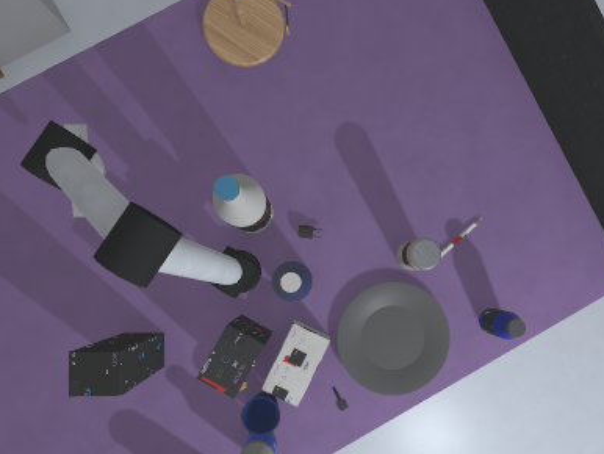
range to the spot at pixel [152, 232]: 52 centimetres.
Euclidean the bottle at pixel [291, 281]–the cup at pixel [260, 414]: 32 centimetres.
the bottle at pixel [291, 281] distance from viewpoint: 77 centimetres.
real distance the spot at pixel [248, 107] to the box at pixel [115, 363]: 51 centimetres.
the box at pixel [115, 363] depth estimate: 75 centimetres.
